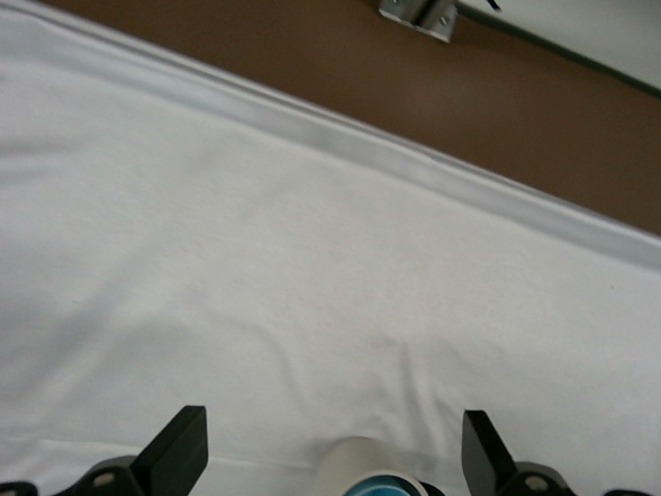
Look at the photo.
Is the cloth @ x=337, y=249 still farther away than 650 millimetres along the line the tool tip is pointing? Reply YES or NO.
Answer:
NO
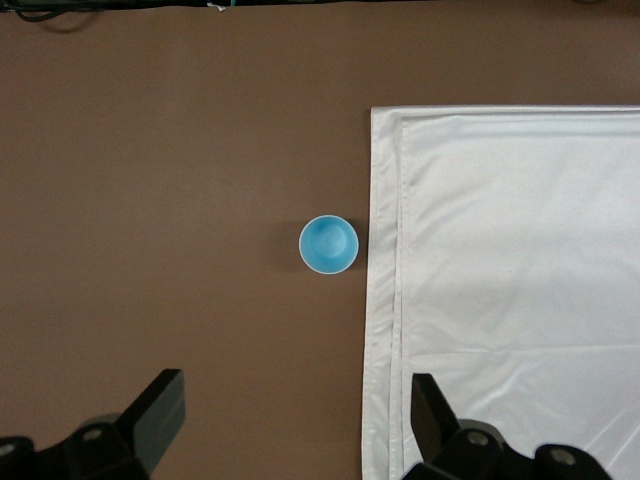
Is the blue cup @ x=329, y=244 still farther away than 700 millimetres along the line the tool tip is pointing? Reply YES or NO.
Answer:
NO
